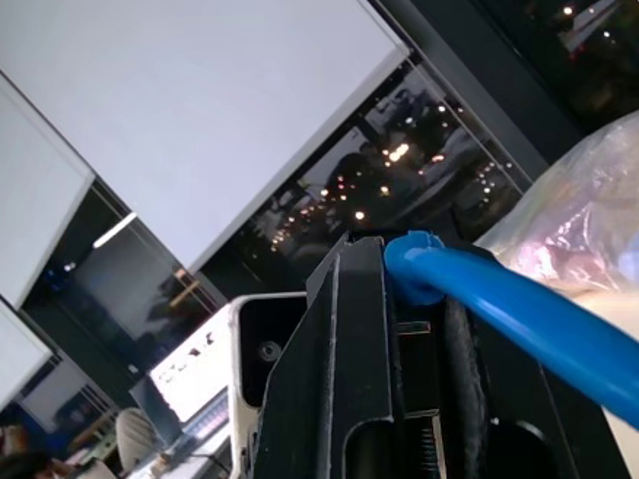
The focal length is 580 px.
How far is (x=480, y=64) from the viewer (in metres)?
1.09

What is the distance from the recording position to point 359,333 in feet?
0.22

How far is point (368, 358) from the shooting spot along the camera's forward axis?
0.06 metres

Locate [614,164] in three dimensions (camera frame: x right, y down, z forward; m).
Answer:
(0.285, -0.073, 0.532)

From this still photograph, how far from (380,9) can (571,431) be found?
3.550ft

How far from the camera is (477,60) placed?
109.6cm

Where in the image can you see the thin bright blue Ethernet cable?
[590,364]

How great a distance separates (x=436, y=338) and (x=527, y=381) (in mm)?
20

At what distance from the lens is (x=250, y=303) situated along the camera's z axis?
21.2 cm

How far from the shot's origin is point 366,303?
0.07 meters

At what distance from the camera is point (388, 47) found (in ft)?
3.46

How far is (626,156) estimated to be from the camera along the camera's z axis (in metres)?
0.52

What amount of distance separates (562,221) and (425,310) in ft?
1.63

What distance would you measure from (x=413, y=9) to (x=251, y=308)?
3.259 feet

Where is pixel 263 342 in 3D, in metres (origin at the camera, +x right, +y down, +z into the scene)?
(-0.020, 0.037, 0.209)
